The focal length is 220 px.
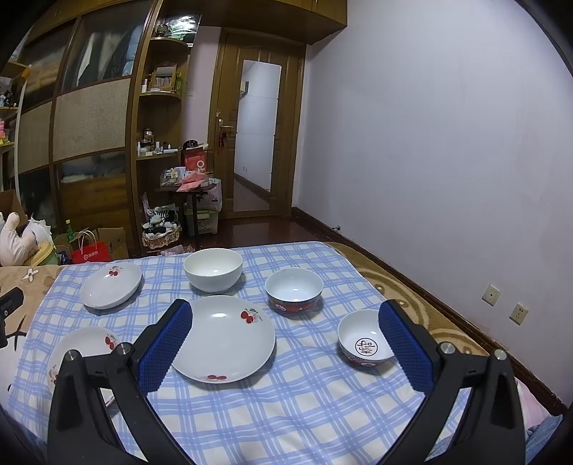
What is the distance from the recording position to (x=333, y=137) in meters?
1.740

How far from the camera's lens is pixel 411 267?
47.60 inches

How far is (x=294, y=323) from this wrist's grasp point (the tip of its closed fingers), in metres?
0.285

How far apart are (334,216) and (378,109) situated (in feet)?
3.185

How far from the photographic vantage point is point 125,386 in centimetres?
4.3

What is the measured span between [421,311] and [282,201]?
206.2 cm

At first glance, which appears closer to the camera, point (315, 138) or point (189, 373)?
point (189, 373)

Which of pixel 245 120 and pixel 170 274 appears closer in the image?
pixel 170 274

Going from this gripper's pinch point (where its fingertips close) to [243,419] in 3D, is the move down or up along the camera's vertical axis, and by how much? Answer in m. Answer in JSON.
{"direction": "down", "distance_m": 0.199}

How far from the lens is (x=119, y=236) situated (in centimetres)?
107.1

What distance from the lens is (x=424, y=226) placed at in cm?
109.9

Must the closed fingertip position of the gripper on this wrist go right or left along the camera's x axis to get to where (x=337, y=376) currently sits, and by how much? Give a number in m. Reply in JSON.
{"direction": "right", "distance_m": 0.076}

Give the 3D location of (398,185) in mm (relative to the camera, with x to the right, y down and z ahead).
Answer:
(702, -328, 1231)

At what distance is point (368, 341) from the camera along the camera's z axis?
1.111ft

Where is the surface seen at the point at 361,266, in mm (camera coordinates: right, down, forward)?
(217, 84, 612)

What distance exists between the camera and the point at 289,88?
1.909 metres

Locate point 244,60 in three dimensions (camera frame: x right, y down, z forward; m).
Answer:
(-0.402, -1.713, 1.601)

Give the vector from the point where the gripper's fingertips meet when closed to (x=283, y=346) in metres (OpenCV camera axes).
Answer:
(-0.005, 0.140, 0.200)

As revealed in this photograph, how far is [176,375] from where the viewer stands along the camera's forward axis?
25.8 cm

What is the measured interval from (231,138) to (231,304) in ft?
6.145

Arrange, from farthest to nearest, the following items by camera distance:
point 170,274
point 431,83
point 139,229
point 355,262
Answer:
point 139,229 > point 431,83 > point 355,262 > point 170,274

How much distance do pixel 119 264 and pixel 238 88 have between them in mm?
1933

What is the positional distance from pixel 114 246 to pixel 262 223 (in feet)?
4.738

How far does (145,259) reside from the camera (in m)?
0.543

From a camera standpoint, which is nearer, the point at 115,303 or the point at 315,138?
the point at 115,303

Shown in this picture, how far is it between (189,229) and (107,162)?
85.6 cm

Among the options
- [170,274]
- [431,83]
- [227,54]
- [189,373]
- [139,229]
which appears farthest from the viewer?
[227,54]
